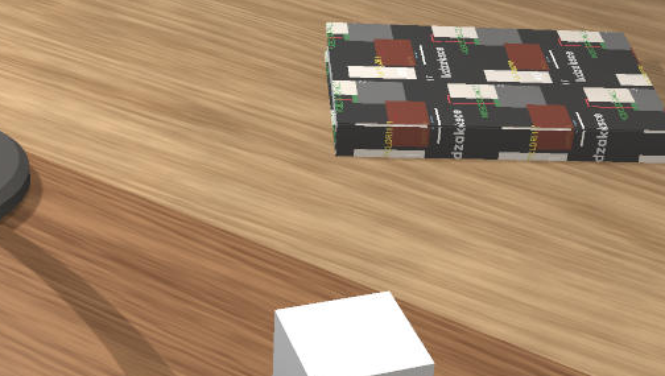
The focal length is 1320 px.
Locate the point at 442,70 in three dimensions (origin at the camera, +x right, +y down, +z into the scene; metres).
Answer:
(0.072, -0.077, 0.859)

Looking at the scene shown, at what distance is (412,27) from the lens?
3.000ft

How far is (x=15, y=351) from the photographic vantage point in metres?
0.628

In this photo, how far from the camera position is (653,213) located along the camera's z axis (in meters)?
0.764

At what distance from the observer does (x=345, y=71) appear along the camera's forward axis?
849 millimetres

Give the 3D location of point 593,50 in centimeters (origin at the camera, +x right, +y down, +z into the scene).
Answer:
(17.9, -9.4, 89.8)

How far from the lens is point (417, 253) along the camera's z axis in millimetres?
716

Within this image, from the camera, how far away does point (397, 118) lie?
80.0 centimetres

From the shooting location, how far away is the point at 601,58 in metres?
0.888

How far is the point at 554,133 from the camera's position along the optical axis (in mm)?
801

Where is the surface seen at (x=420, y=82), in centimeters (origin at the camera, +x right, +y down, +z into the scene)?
(5.6, -6.7, 84.2)

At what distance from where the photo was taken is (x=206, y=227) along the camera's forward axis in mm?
726

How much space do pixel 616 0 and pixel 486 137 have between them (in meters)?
0.294
